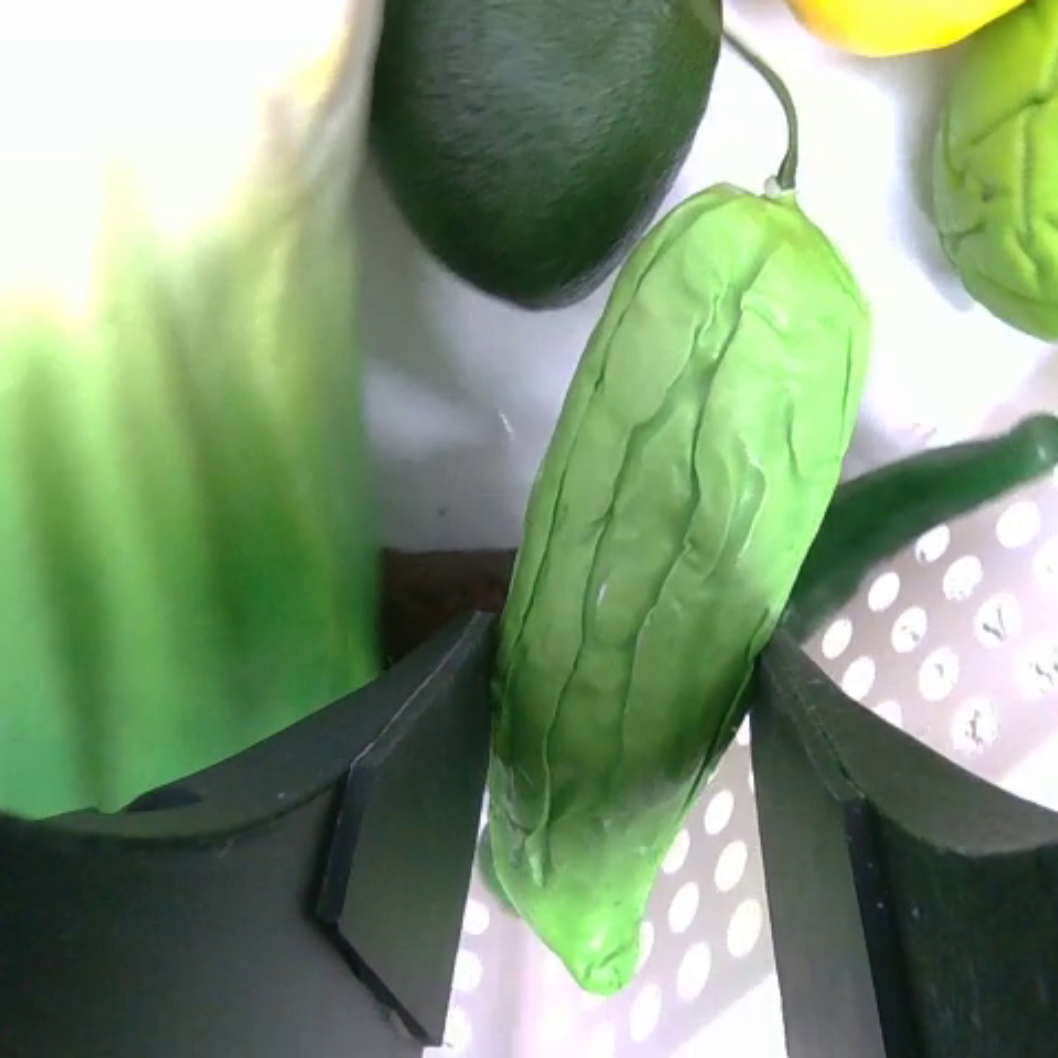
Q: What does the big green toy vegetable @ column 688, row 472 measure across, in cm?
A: 3.9cm.
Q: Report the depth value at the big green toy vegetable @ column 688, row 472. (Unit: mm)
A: 112mm.
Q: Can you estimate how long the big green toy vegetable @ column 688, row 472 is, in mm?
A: 116mm.
